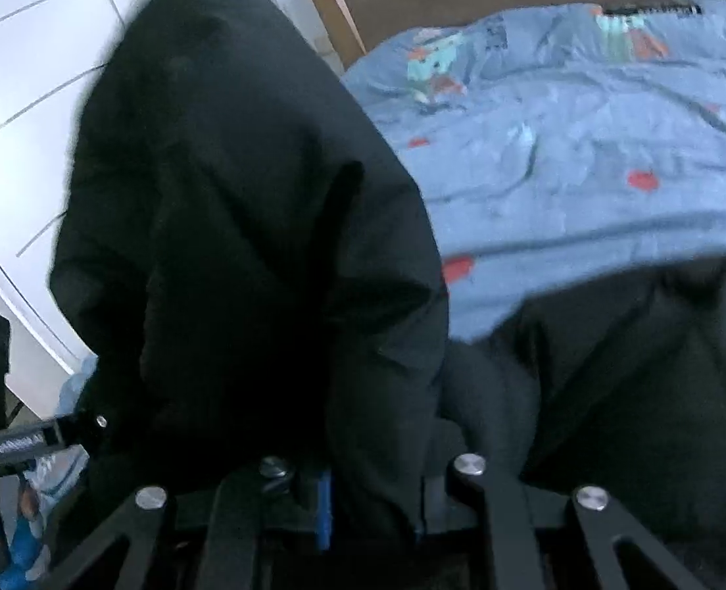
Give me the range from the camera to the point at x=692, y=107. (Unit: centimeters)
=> 39.6
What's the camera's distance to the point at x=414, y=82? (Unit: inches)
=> 35.3
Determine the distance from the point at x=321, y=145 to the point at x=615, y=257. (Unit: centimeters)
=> 29.7
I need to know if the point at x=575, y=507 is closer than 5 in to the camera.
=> Yes.
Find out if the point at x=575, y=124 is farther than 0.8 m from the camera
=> No.
